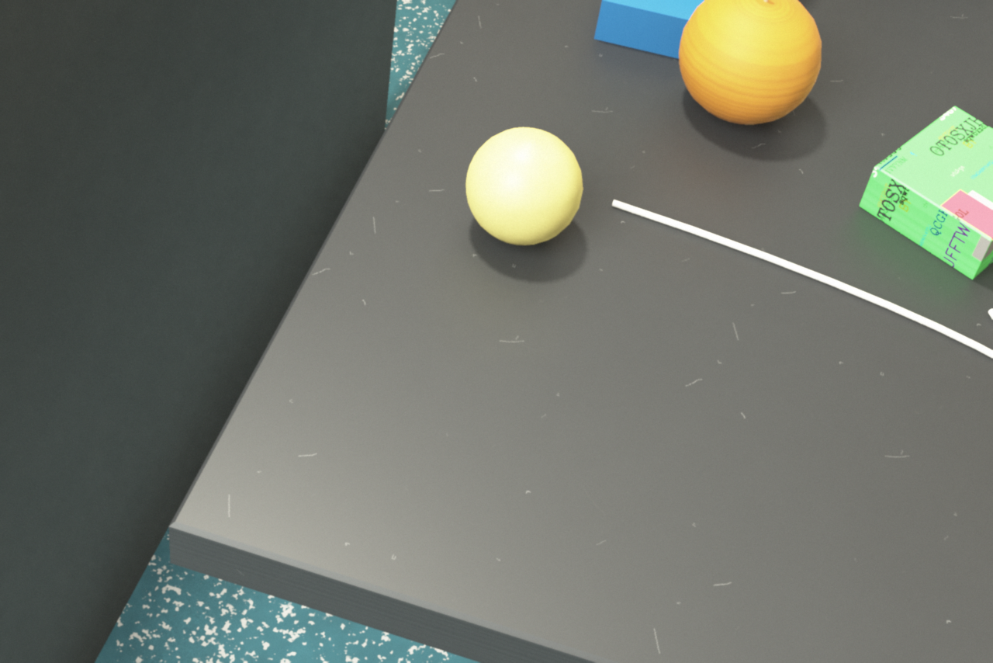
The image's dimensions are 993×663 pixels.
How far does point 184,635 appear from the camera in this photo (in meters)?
1.428

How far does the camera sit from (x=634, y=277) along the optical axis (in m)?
0.781

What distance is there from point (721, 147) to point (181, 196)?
1.793ft

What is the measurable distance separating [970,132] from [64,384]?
642mm

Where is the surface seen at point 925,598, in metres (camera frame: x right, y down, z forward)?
(0.181, 0.112, 0.670)

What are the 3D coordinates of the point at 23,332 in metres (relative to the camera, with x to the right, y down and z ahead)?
(-0.306, 0.001, 1.031)

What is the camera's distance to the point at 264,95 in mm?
1402

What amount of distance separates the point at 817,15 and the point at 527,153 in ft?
0.960

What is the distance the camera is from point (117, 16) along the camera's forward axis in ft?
3.380

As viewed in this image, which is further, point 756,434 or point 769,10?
point 769,10

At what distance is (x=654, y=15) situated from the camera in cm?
89.2

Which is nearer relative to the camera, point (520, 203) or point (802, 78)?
point (520, 203)

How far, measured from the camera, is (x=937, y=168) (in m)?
0.823

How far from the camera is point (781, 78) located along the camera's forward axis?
2.718 feet

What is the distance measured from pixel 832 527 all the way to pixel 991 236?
0.195 m

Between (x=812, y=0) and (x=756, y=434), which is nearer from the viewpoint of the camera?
(x=756, y=434)

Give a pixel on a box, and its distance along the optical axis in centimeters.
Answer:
[941,191], 81.1 centimeters

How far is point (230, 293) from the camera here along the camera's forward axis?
1.480 m
